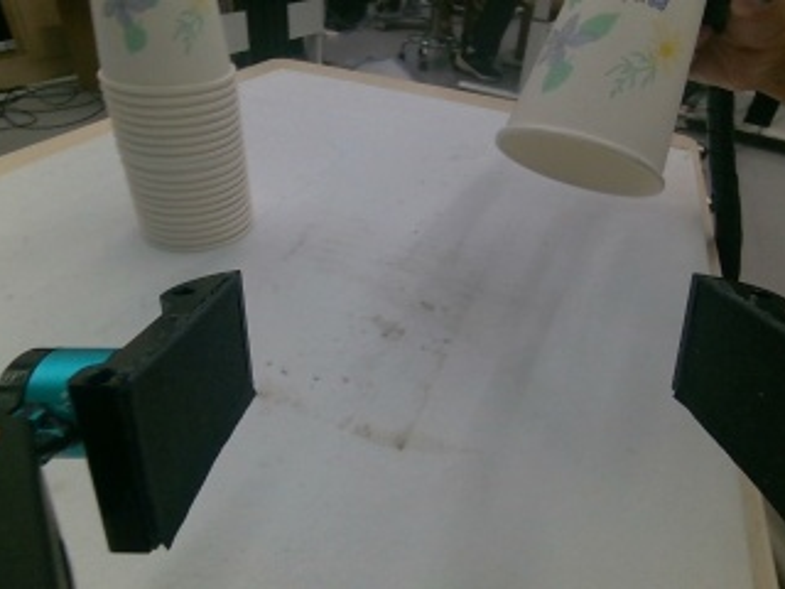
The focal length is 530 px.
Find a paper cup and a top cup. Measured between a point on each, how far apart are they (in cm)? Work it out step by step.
Paper cup: at (585, 133), depth ≈ 19.4 cm
Top cup: at (160, 35), depth ≈ 26.6 cm
Difference in the image plane ≈ 20.3 cm
Depth difference = 26.6 - 19.4 = 7.2 cm
Straight-line distance = sqrt(difference in the image plane^2 + depth difference^2) = sqrt(20.3^2 + 7.2^2) = 21.5 cm
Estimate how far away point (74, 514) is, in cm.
19.2
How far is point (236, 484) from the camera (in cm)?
20.7
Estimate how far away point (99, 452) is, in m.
0.065
